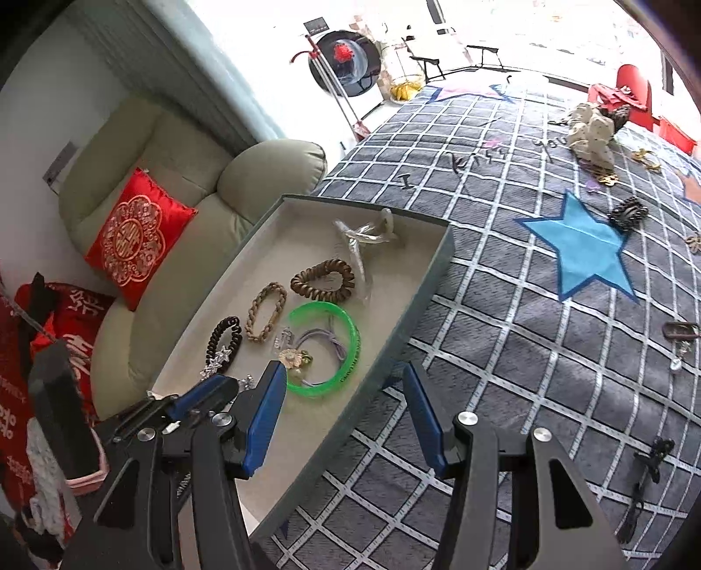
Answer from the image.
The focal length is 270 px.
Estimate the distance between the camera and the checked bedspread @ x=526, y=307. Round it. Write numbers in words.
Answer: Sixteen centimetres
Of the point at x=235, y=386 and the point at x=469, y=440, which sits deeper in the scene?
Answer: The point at x=235, y=386
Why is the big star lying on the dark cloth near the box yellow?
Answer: It isn't yellow; it's blue.
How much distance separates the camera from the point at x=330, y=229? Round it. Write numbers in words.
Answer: Twenty-seven centimetres
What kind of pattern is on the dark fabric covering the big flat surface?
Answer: A light grid of crossing lines
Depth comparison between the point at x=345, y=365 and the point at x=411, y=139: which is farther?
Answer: The point at x=411, y=139
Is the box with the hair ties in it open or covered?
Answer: It is open, with no lid on it.
